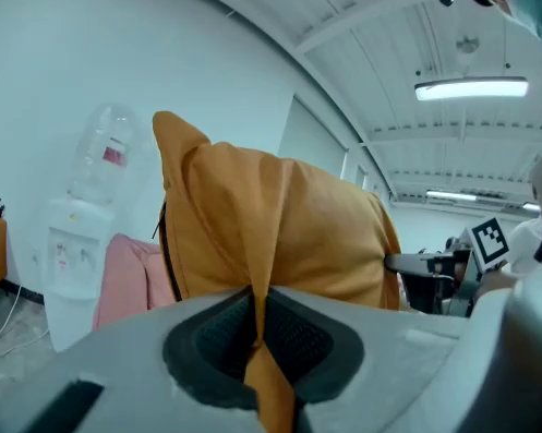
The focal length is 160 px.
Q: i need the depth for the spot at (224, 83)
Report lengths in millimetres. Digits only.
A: 1024
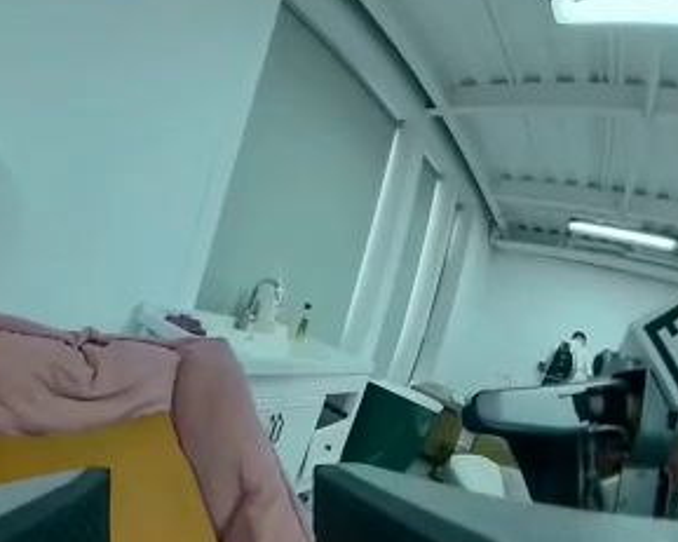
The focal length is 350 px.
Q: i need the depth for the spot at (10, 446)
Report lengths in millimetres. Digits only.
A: 270
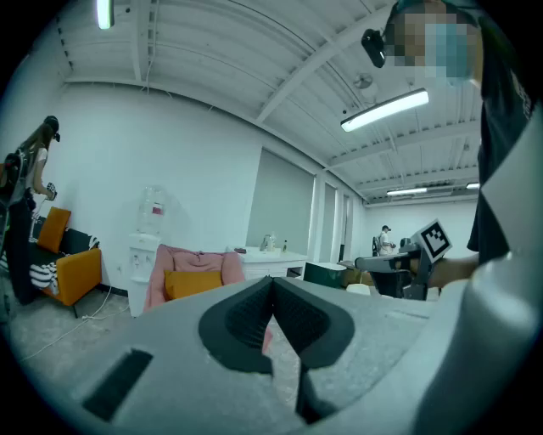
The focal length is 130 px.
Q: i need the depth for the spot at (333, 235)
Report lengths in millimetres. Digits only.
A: 3378
